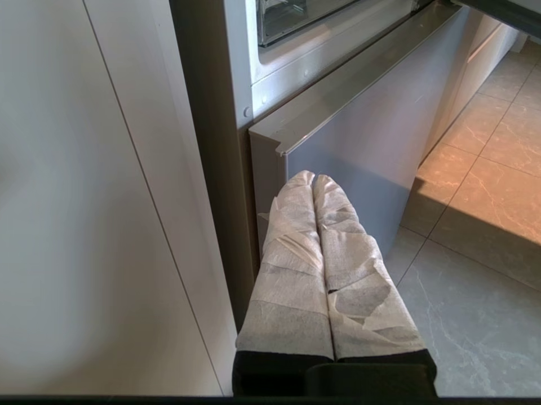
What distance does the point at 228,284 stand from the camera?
57.7 cm

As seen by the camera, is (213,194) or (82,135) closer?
(82,135)

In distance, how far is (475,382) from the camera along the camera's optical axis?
3.043 ft

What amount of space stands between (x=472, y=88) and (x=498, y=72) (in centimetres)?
63.3

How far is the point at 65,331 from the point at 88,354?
52 mm

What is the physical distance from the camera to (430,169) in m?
1.501

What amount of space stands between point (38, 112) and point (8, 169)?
3.9cm

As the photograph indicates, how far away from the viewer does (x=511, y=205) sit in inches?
53.06

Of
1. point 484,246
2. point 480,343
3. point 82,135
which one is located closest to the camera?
point 82,135

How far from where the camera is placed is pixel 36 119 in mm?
228

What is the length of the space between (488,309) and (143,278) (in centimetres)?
106.4

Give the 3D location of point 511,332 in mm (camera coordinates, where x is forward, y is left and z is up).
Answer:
(1012, -679, -369)

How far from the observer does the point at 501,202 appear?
53.49 inches

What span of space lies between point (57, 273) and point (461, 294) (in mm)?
1129

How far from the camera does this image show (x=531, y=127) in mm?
1679

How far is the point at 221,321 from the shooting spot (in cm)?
57.4

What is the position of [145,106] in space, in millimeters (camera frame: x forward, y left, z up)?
(288, 98, 75)

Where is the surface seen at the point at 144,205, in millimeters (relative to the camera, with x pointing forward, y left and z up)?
(332, 113, -3)

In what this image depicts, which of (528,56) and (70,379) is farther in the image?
(528,56)

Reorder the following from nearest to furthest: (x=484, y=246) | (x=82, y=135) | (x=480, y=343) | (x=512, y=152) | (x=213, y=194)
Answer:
1. (x=82, y=135)
2. (x=213, y=194)
3. (x=480, y=343)
4. (x=484, y=246)
5. (x=512, y=152)

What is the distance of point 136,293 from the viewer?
0.377 meters

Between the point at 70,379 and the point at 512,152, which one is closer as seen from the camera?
the point at 70,379
